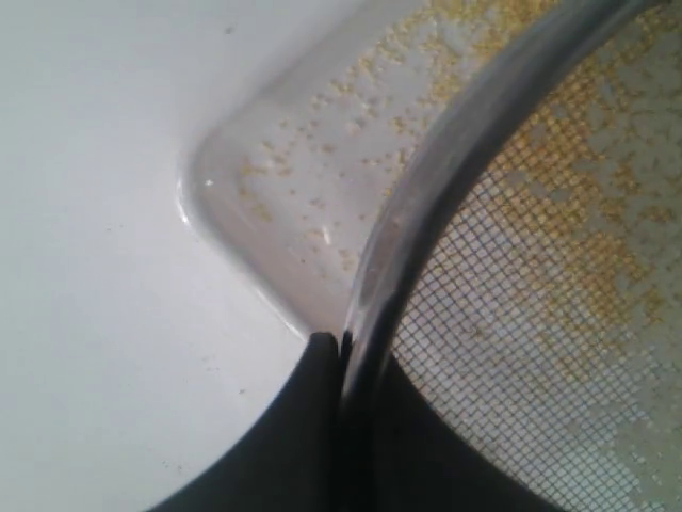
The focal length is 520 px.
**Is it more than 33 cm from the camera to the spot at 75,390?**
No

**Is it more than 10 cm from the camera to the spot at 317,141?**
Yes

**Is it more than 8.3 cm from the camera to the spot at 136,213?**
Yes

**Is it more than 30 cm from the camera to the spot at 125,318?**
No

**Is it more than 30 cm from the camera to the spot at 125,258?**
No

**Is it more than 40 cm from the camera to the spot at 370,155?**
No

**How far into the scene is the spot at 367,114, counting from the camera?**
18.6 cm

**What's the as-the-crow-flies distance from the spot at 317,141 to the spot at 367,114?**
2.0 cm

